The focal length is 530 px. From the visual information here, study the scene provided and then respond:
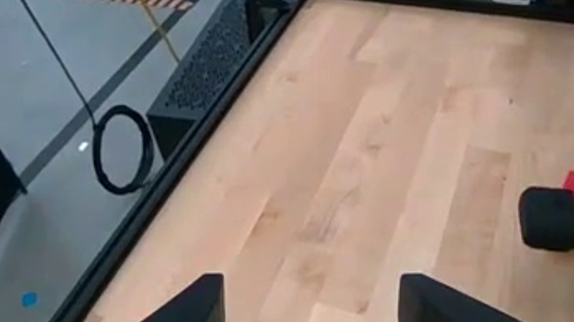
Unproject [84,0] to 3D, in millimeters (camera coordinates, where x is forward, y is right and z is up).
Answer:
(2781, -1042, 819)

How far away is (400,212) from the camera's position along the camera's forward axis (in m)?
0.561

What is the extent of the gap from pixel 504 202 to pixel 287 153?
0.244 metres

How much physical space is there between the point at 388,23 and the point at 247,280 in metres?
0.472

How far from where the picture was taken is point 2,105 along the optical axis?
2.221 m

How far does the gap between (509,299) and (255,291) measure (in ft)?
0.763

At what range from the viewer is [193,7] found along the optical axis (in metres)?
2.614

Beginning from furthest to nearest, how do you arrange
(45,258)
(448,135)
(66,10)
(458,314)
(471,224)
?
1. (66,10)
2. (45,258)
3. (448,135)
4. (471,224)
5. (458,314)

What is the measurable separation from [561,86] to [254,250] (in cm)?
43.7

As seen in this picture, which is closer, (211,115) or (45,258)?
(211,115)

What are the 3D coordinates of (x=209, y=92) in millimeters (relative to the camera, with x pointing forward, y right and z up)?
(1191, -171, 148)

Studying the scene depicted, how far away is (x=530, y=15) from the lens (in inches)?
31.13

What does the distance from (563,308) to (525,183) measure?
0.495ft

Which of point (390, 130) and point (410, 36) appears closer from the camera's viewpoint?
point (390, 130)

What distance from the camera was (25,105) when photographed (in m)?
2.204

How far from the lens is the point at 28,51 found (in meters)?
2.504

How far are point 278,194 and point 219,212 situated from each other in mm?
69

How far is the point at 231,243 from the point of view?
1.807 ft

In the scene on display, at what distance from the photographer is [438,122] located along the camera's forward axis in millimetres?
655

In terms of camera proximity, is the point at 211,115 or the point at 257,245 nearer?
the point at 257,245

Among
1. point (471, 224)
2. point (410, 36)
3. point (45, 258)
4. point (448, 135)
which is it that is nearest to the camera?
point (471, 224)

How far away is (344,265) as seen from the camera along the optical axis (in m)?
0.521

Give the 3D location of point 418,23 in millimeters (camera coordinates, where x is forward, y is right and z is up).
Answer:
(805, 190, 197)
